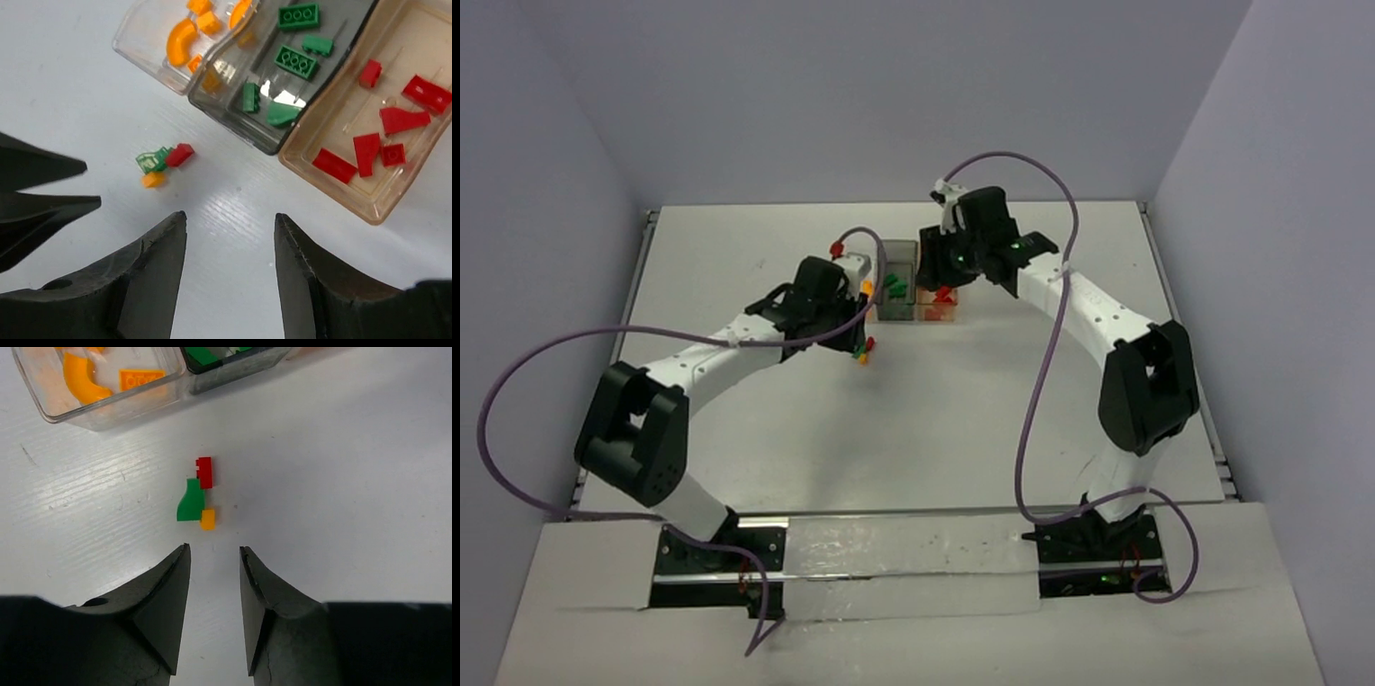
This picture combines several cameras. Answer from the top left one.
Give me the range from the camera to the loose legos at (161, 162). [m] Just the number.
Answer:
0.329
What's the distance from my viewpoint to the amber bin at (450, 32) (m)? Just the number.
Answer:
0.254
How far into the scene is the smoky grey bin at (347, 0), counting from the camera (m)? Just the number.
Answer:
0.279
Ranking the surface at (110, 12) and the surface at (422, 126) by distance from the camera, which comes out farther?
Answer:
surface at (110, 12)
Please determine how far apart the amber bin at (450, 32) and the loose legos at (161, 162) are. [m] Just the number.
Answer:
0.256
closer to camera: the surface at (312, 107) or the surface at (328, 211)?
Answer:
surface at (312, 107)
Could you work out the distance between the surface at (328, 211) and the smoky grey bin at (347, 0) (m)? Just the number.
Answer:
0.171
